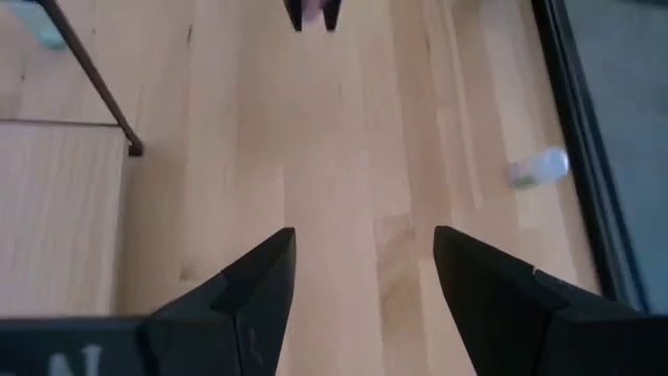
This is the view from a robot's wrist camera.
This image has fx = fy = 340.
[request] Is the spot at pixel <640, 251> further back in the scene than the spot at pixel <154, 244>? Answer in JSON.
[reply] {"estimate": true}
[request] Is the spot at pixel <175, 66> further back in the scene than the spot at pixel <452, 159>? Answer in JSON.
[reply] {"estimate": false}
[request] Is the spot at pixel <206, 202> further back in the scene than the spot at pixel <488, 51>? Answer in JSON.
[reply] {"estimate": false}
[request] What depth does the camera see the spot at pixel <306, 209> at (centimeters)? Answer in JSON.
[reply] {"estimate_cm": 35.0}
